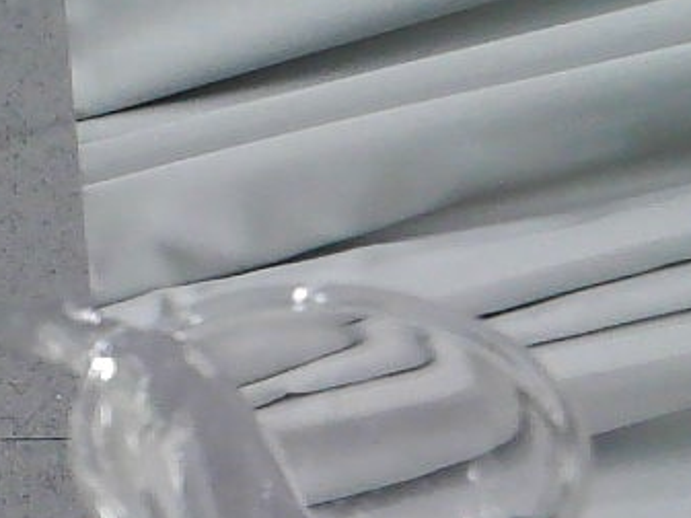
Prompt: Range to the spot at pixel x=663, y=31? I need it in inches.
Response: 22.8

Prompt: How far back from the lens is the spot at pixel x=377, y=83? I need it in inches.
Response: 23.7

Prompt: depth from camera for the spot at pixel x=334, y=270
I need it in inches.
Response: 24.1

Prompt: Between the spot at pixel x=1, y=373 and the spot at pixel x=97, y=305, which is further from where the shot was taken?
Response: spot at pixel x=97, y=305

